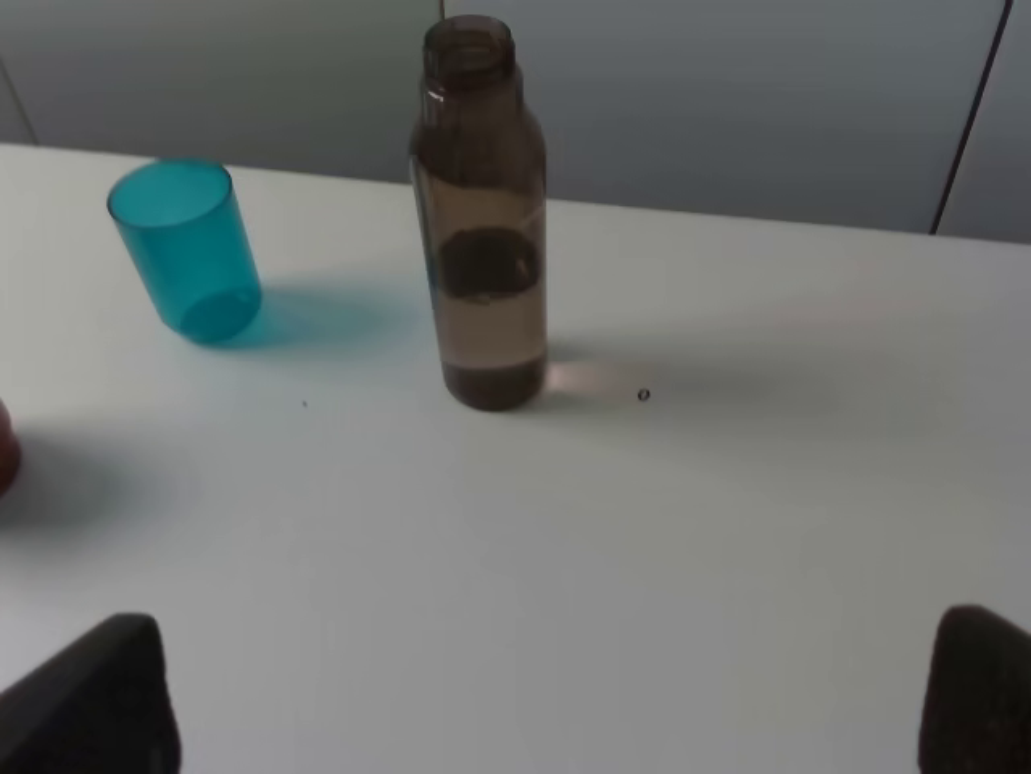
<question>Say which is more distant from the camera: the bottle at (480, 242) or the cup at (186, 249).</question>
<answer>the cup</answer>
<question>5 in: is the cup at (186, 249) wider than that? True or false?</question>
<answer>false</answer>
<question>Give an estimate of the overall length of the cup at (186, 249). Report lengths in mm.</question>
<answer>104 mm</answer>
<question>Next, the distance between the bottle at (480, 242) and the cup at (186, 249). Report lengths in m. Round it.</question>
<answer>0.18 m</answer>
